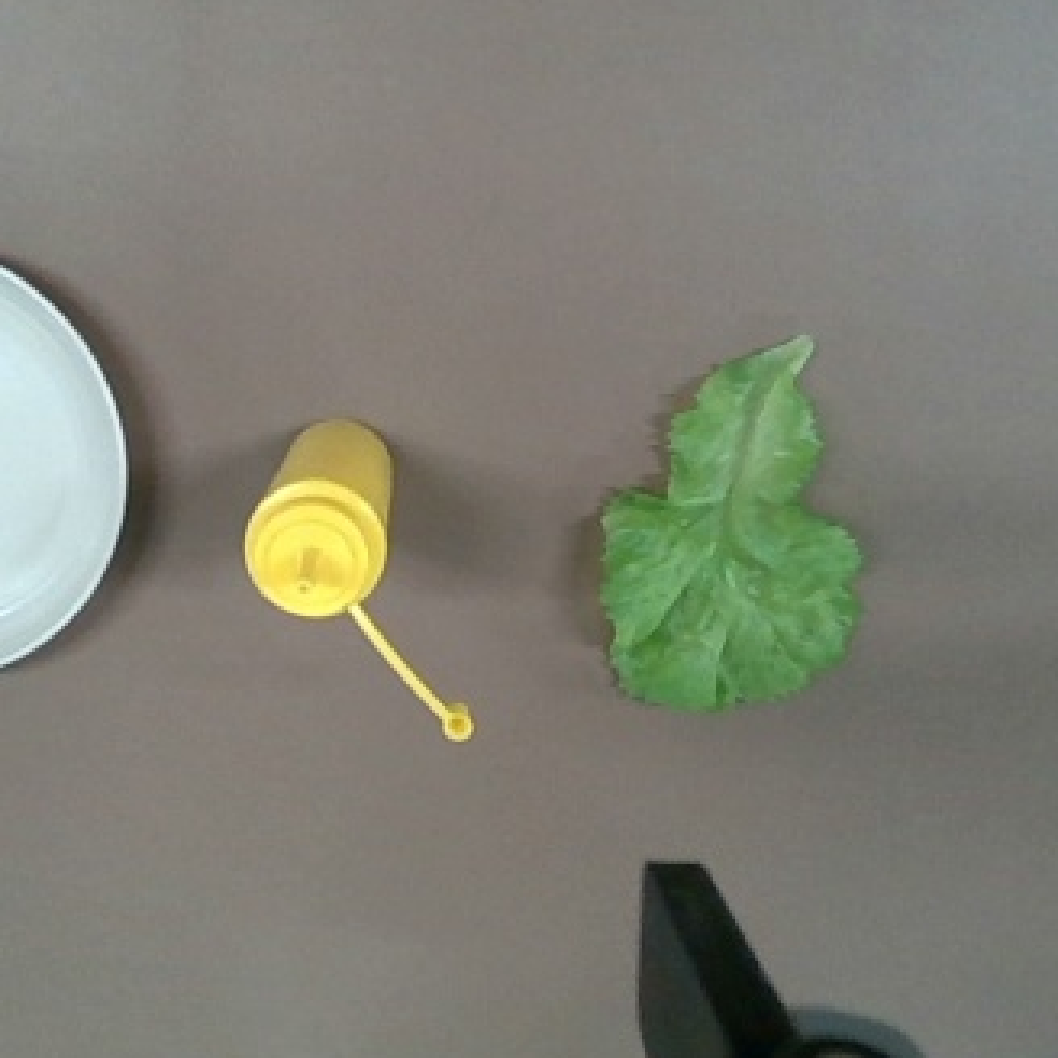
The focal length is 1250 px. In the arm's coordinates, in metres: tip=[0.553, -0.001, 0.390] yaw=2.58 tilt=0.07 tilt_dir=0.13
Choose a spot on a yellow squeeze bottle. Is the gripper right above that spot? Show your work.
Yellow squeeze bottle: at (320, 520)
Going straight down, the gripper lands at: (374, 470)
Gap right in the image ≈ -0.015 m
Gap up in the image ≈ -0.006 m
Image right, in the arm's axes = (cos(yaw), sin(yaw)) = (cos(2.58), sin(2.58)) = (-0.846, 0.533)
Image up, in the arm's axes = (-sin(yaw), cos(yaw)) = (-0.533, -0.846)
Move = gap right × image right + gap up × image up = -0.015 × (-0.846, 0.533) + (-0.006) × (-0.533, -0.846) = (0.016, -0.003) m
Goal = tip + move = (0.553, -0.001) + (0.016, -0.003) = (0.569, -0.004) m
Length of the move = √(0.016² + (-0.003)²) = 0.016 m
Lined up (within 0.02 m)? 0.016 < 0.02, so yes
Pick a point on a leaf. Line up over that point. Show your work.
Leaf: at (730, 585)
Going straight down, the gripper lands at: (374, 470)
Gap right in the image ≈ 0.151 m
Gap up in the image ≈ -0.063 m
Image right, in the arm's axes = (cos(yaw), sin(yaw)) = (cos(2.58), sin(2.58)) = (-0.846, 0.533)
Image up, in the arm's axes = (-sin(yaw), cos(yaw)) = (-0.533, -0.846)
Move = gap right × image right + gap up × image up = 0.151 × (-0.846, 0.533) + (-0.063) × (-0.533, -0.846) = (-0.094, 0.134) m
Goal = tip + move = (0.553, -0.001) + (-0.094, 0.134) = (0.459, 0.133) m
Length of the move = √((-0.094)² + 0.134²) = 0.164 m
Lined up already (within 0.02 m)? 0.164 ≥ 0.02, so no
